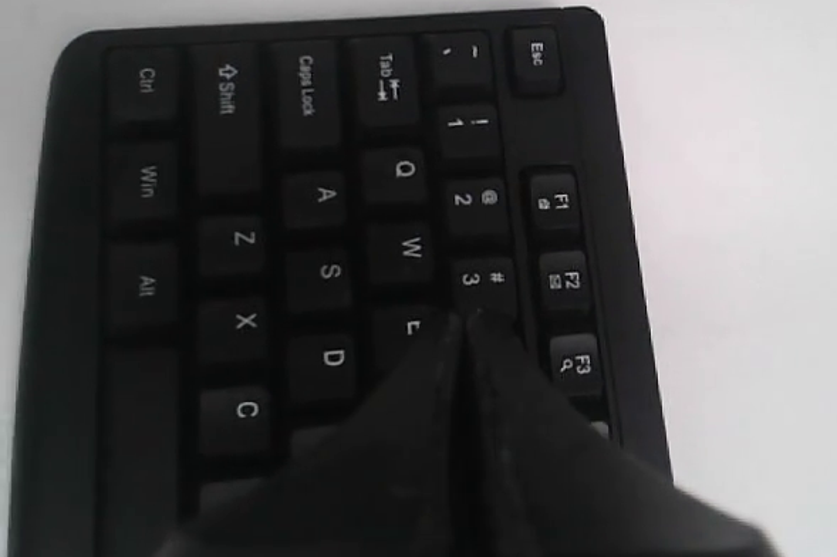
### Within 5 cm, is the end effector aimed at the keyboard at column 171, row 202?
no

### From the fingertips, how far forward (along the gripper axis) is the keyboard? Measure in cm. Leave out the unit.
5.1

